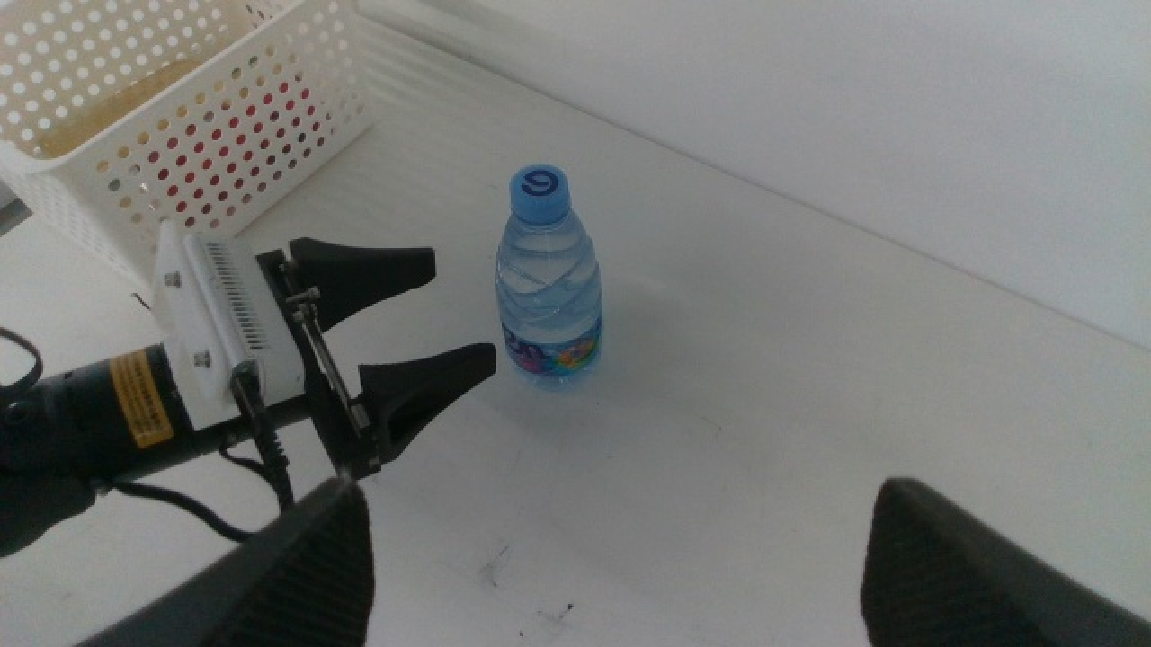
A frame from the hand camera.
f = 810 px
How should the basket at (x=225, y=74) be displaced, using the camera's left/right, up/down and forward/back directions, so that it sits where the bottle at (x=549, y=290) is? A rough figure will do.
right 8 in, down 6 in and back 3 in
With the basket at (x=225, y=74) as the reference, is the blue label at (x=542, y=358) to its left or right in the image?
right
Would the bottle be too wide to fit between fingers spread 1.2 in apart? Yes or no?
yes
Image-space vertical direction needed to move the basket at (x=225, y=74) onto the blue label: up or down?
down
